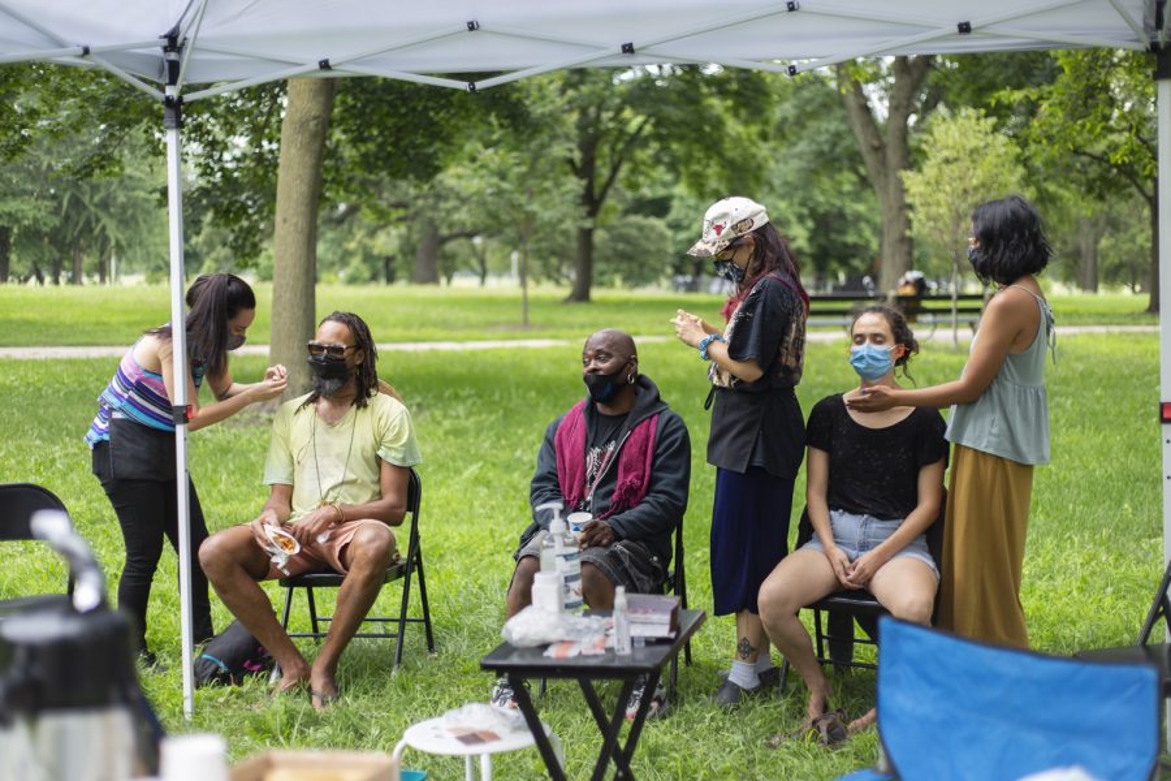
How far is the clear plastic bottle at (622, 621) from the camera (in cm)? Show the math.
Edges: (618, 586), (624, 655)
Physical span ≈ 18.5 cm
Span in the image = √((624 - 618)² + (655 - 586)²) = 69 px
Focal length ≈ 1320 px
Depth = focal length · physical span / span in the image = 1320 · 18.5 / 69 = 353.9 cm
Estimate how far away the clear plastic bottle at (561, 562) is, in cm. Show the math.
Edges: (556, 501), (564, 609)
Physical span ≈ 31.1 cm
Span in the image = √((564 - 556)² + (609 - 501)²) = 108 px
Depth = focal length · physical span / span in the image = 1320 · 31.1 / 108 = 380.1 cm
